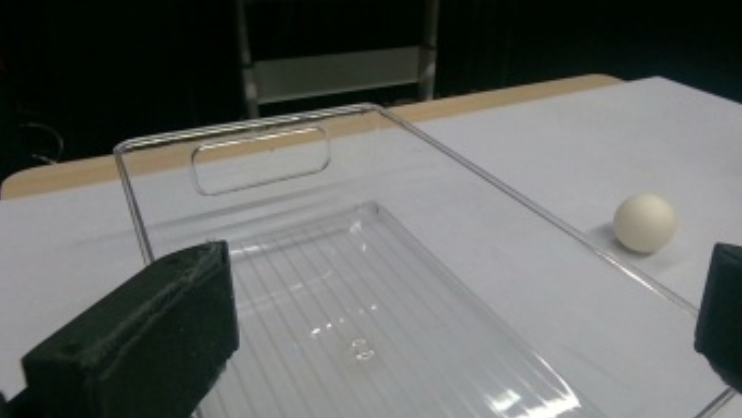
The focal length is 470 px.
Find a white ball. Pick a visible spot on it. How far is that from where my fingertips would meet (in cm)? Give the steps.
Where the fingertips would meet: at (464, 258), depth ≈ 11.4 cm
White ball: at (642, 218), depth ≈ 31.1 cm
Forward = object depth - fingertip depth = 31.1 - 11.4 = 19.7 cm
Right of the fingertips ≈ 13.5 cm
Down from the fingertips ≈ -1.3 cm
Straight-line distance = √(forward² + right² + down²) = √(19.7² + 13.5² + (-1.3)²) = 23.9 cm
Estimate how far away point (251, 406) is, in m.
0.214
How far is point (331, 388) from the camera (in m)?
0.224
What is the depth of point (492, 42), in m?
2.039
